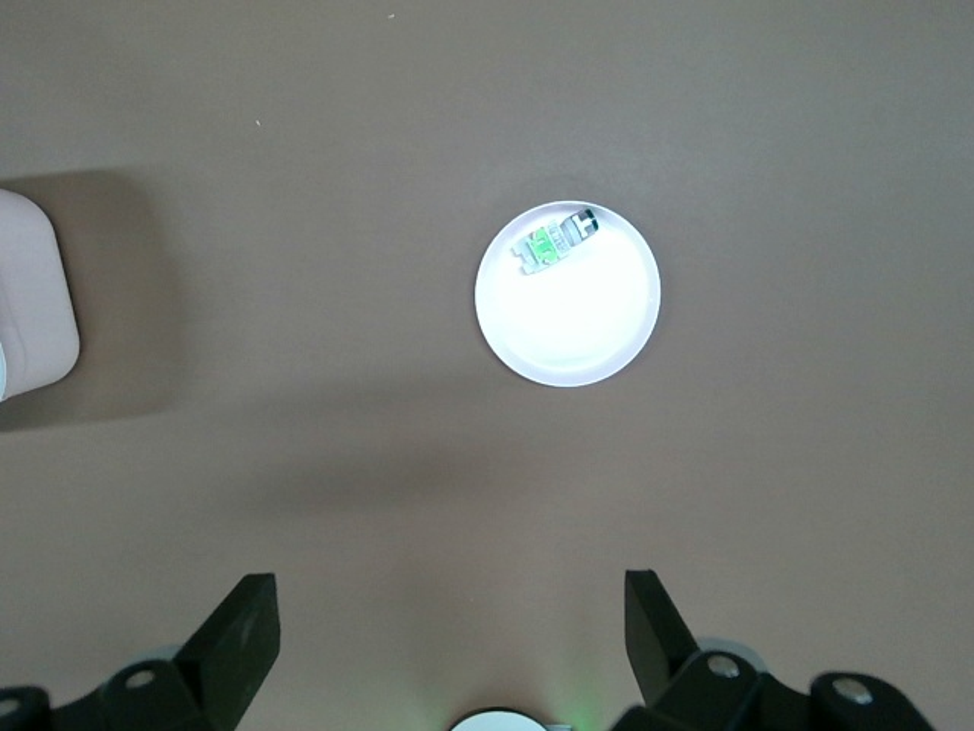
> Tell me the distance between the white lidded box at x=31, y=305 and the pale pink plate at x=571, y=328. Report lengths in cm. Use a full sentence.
Measured point to point, the white lidded box and the pale pink plate are 51.5 cm apart.
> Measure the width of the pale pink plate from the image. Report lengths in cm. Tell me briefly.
The width of the pale pink plate is 18.7 cm.
